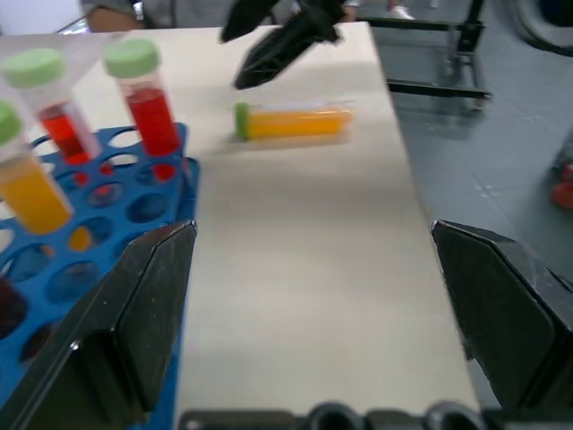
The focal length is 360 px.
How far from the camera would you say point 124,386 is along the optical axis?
0.065 metres

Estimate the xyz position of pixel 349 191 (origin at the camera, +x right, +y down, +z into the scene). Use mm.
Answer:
(53, -19, 285)

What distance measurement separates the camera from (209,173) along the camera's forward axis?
31.1 centimetres

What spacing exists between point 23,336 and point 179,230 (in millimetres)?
137

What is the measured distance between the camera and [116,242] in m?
0.204

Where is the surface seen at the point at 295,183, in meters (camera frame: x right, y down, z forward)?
(0.010, -0.026, 0.296)

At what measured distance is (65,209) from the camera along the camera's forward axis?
0.717 ft

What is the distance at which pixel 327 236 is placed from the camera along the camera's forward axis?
0.252 metres

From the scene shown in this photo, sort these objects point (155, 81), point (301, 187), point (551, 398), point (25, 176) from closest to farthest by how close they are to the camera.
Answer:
point (551, 398) → point (25, 176) → point (155, 81) → point (301, 187)

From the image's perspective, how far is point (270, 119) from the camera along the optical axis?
331 mm

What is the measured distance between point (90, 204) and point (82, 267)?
5.0 centimetres

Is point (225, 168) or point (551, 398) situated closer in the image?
point (551, 398)

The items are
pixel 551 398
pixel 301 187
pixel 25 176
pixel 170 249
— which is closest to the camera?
pixel 551 398

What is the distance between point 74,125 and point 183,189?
0.283ft

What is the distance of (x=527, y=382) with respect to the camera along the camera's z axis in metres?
0.065

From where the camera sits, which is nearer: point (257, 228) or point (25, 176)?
point (25, 176)

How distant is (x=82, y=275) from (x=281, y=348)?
4.70 inches

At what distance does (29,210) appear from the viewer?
20.1cm

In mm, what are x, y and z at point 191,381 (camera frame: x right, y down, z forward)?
(-49, 89, 188)

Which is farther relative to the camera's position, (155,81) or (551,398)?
(155,81)

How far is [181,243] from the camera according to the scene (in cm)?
8.9

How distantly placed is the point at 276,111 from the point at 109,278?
0.939 feet

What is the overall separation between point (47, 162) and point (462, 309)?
29.4 centimetres
